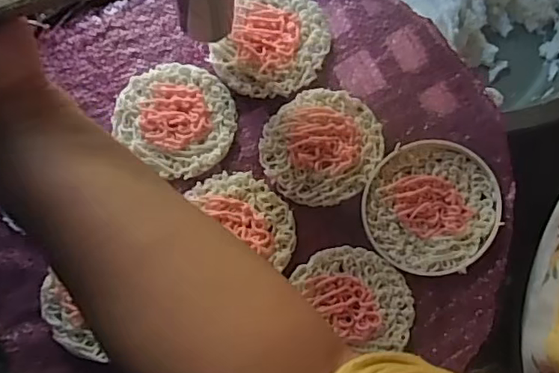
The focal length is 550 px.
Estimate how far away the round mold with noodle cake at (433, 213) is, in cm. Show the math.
Edges: (361, 208), (502, 208)
Physical size ≈ 9.1 cm
Size in pixels = 502 - 361 = 141 px
Depth = focal length · physical size / size in pixels = 550 · 9.1 / 141 = 35.5 cm
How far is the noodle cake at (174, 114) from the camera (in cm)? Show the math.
Edges: (111, 121), (237, 121)
Physical size ≈ 8.4 cm
Size in pixels = 237 - 111 = 126 px
Depth = focal length · physical size / size in pixels = 550 · 8.4 / 126 = 36.7 cm
